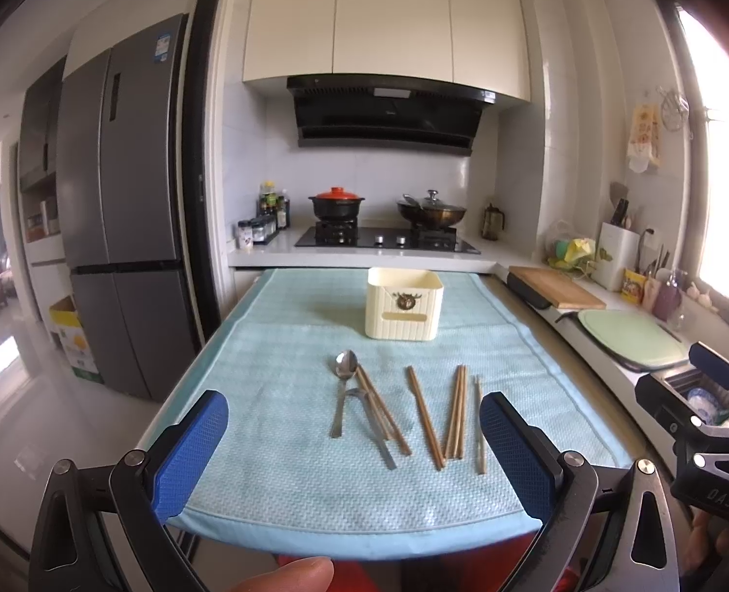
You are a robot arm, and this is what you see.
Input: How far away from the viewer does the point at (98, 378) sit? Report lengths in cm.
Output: 126.9 centimetres
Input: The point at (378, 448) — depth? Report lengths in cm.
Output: 37.8 centimetres
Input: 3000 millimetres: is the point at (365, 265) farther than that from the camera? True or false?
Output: false
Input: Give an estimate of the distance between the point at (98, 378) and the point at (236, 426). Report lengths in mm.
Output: 1724 millimetres
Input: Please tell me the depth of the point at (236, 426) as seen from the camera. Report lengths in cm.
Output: 39.6 centimetres
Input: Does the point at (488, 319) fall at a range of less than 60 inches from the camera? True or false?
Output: true
